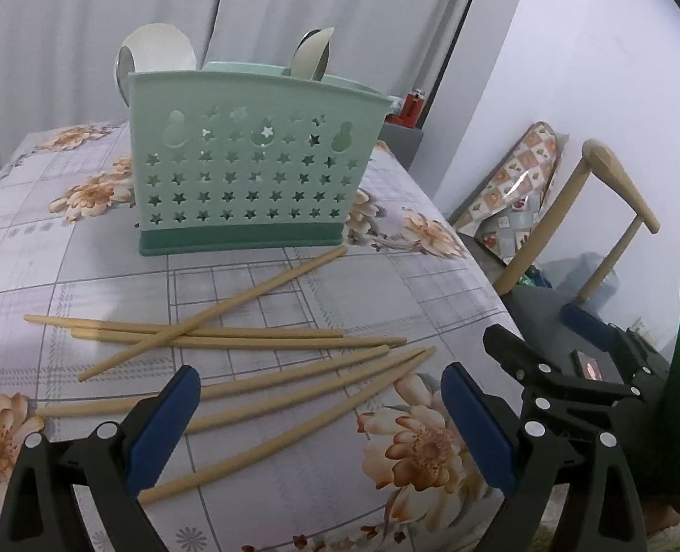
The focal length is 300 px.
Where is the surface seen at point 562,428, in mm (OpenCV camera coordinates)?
(89, 59, 83)

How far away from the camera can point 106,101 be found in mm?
762

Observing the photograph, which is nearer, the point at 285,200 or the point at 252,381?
the point at 252,381

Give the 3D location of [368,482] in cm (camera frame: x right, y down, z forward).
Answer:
(1.8, 11.4, 13.9)

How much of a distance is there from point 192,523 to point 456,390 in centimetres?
13.6

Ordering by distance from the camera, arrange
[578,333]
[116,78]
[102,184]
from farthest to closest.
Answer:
[102,184]
[578,333]
[116,78]

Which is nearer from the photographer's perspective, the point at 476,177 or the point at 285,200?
the point at 285,200

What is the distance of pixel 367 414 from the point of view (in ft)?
0.563

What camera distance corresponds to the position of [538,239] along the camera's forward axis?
39.1cm

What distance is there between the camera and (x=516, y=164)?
1.288m

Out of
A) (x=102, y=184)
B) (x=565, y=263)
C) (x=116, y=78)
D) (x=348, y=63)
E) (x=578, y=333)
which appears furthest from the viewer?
(x=565, y=263)

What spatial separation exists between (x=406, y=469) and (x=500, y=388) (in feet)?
0.381

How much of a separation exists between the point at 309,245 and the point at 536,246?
355mm

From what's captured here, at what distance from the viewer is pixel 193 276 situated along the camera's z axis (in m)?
0.207

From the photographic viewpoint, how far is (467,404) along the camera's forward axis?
85mm

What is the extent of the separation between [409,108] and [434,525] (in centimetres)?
137.2

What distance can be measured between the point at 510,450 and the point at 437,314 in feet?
0.663

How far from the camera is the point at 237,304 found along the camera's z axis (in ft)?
0.656

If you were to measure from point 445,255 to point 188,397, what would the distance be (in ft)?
0.998

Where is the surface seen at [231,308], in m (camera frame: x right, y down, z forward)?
(-0.074, 0.022, 0.197)

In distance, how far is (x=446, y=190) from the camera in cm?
141.6

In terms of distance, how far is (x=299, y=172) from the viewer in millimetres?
216

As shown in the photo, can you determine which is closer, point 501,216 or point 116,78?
point 116,78
